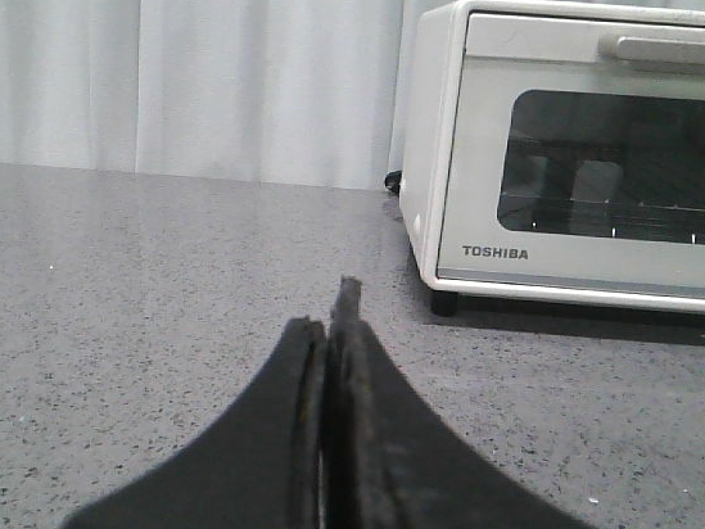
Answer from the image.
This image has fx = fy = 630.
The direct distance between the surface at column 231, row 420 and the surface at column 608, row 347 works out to 37.7cm.
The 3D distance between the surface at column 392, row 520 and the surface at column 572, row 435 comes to 27.9cm.
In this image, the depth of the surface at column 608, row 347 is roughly 41.3cm.
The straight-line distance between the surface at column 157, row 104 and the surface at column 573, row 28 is 54.3cm.
